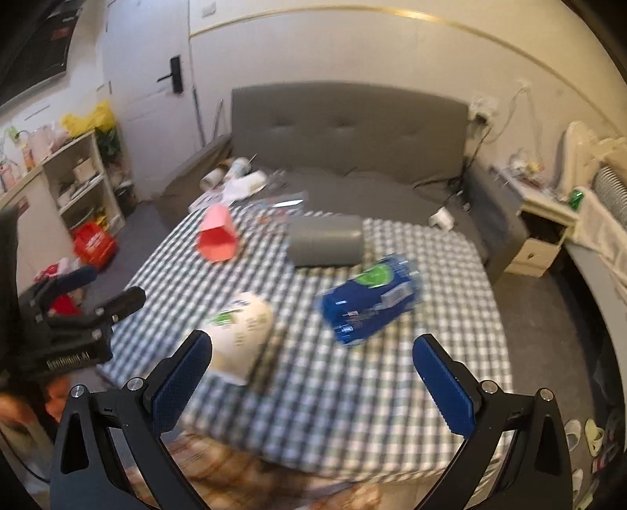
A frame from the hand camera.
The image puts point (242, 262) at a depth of 36.0 cm.
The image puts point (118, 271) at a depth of 108.5 cm.
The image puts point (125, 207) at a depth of 151.8 cm.
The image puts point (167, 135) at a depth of 122.9 cm.
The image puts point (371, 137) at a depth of 95.7 cm.
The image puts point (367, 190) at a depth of 95.7 cm.
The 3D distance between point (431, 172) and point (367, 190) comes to 34.0 cm.
